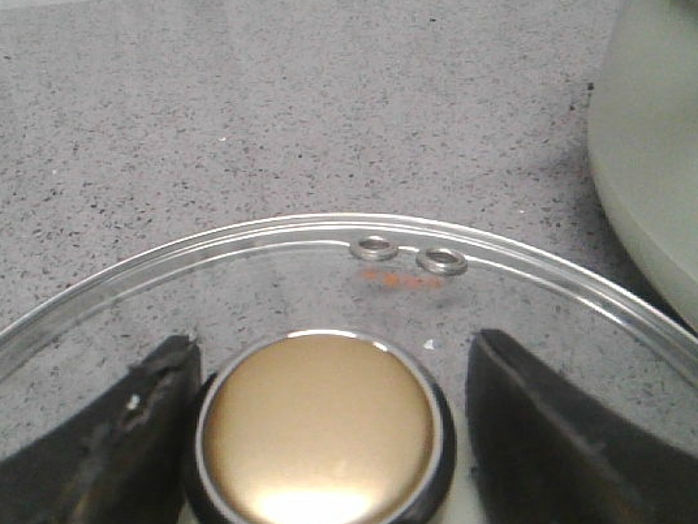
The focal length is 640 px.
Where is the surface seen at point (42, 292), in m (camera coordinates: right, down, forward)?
(-0.107, 0.011, 0.223)

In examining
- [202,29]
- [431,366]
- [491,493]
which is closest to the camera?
[491,493]

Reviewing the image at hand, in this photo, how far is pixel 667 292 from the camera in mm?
180

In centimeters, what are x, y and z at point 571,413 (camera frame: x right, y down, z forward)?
(2.8, 1.9, 8.3)

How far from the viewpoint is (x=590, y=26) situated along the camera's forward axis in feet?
1.25

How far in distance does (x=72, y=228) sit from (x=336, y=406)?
0.18 metres

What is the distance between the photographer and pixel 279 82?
0.34 m

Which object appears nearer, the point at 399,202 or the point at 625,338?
the point at 625,338

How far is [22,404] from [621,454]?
17.1 cm

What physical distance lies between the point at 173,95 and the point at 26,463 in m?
0.28

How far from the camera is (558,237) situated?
9.49 inches

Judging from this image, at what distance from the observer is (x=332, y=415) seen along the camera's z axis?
0.342 feet

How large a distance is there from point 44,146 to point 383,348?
0.24 m

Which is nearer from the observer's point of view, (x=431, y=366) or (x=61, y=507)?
(x=61, y=507)

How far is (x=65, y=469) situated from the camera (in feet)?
0.23

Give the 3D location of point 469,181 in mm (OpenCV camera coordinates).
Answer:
(50, -33, 268)

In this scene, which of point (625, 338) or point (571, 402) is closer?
point (571, 402)

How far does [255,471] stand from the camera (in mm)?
97

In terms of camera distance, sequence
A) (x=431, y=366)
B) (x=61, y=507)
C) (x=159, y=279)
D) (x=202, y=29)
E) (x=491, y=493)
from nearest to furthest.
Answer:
(x=61, y=507), (x=491, y=493), (x=431, y=366), (x=159, y=279), (x=202, y=29)

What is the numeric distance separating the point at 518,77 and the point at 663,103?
0.18 m

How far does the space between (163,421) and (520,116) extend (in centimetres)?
25.7

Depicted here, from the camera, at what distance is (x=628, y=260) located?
0.759 feet

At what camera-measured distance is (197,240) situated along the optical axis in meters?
0.24
